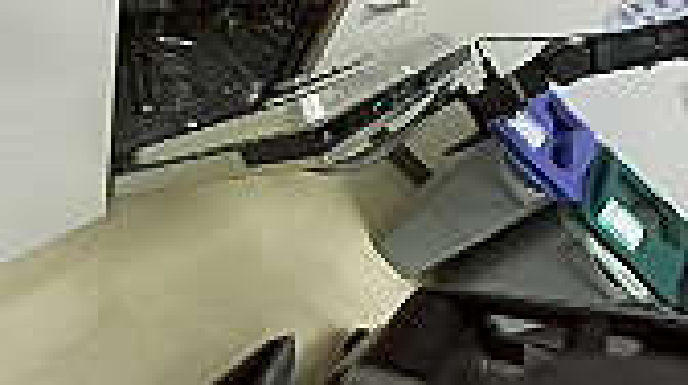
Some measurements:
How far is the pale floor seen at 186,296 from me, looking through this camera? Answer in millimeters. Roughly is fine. 974 mm.
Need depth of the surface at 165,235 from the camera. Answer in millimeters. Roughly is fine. 1038 mm.
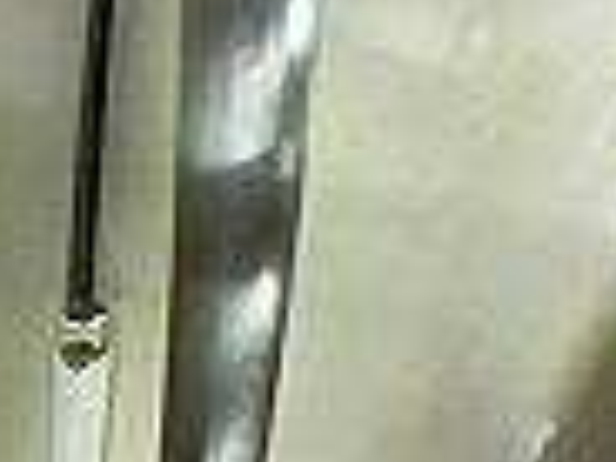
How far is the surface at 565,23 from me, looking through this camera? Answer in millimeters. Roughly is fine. 646 mm.
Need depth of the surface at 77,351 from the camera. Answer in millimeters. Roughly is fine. 817 mm.
